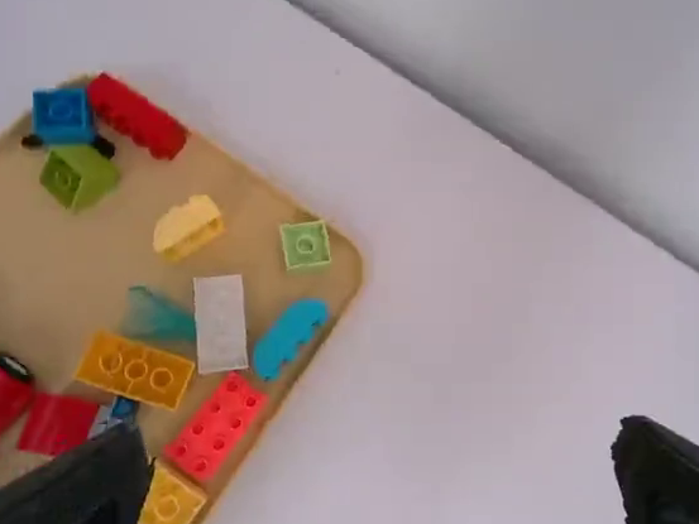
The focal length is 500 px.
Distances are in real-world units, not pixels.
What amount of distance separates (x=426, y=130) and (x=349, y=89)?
7.5 cm

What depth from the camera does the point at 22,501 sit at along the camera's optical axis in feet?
0.22

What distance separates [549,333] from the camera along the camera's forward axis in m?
0.39

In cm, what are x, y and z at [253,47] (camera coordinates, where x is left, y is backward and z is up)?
(8.0, -42.0, 18.0)

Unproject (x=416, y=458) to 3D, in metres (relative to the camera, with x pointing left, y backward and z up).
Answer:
(-0.048, -0.345, -0.140)

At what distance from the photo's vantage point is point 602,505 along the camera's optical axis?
1.162 feet

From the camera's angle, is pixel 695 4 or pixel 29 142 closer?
pixel 695 4

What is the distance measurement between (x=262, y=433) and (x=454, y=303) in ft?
0.56

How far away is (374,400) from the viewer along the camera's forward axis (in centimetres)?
35.2

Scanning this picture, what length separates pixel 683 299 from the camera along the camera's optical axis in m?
0.41

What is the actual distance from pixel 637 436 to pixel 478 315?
302 millimetres

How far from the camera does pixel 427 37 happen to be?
415 millimetres

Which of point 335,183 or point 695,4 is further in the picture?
point 335,183

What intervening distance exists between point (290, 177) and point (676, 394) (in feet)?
1.19

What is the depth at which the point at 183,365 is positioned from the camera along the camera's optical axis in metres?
0.32

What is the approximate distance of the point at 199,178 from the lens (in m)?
0.38

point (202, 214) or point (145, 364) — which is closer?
point (145, 364)

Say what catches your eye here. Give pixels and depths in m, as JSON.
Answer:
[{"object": "curved yellow brick", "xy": [188, 227], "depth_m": 0.333}, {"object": "orange brick", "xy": [135, 369], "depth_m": 0.313}, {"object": "long red brick", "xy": [138, 114], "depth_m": 0.351}, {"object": "pale green brick", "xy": [303, 246], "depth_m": 0.354}, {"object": "yellow-orange brick", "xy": [168, 506], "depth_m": 0.296}, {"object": "studded red brick", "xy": [218, 424], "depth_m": 0.321}]
